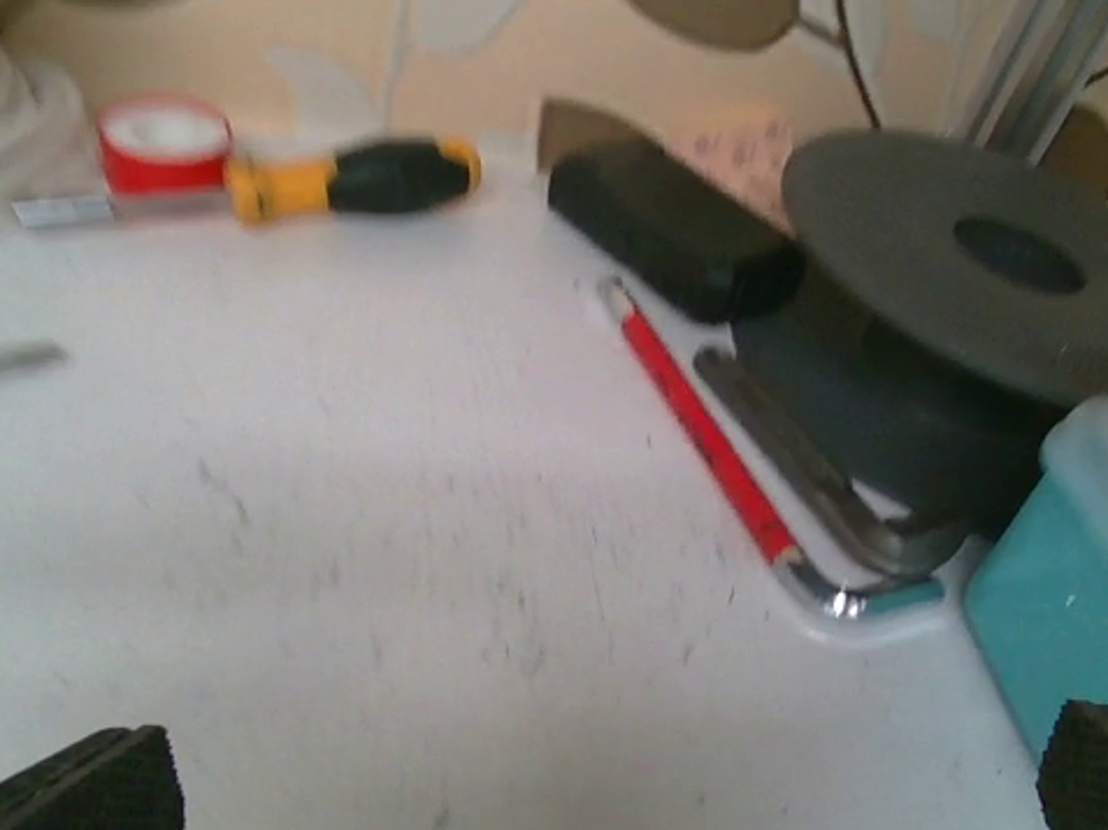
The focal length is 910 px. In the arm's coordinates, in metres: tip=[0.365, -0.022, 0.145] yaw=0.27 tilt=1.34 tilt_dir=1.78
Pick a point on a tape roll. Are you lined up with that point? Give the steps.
Tape roll: pixel (161, 140)
Where the gripper would land if it went straight down: below the picture
Gap right in the picture ≈ -0.163 m
Gap up in the picture ≈ 0.304 m
Picture right, in the arm's axes = (cos(yaw), sin(yaw)) = (cos(0.27), sin(0.27)) = (0.964, 0.267)
Picture up, in the arm's axes = (-sin(yaw), cos(yaw)) = (-0.267, 0.964)
Move = gap right × picture right + gap up × picture up = -0.163 × (0.964, 0.267) + 0.304 × (-0.267, 0.964) = (-0.238, 0.250) m
Goal = tip + move = (0.365, -0.022) + (-0.238, 0.250) = (0.127, 0.228) m
Distance to move = √((-0.238)² + 0.250²) = 0.345 m
Lined up (within 0.02 m)? 0.345 ≥ 0.02, so no
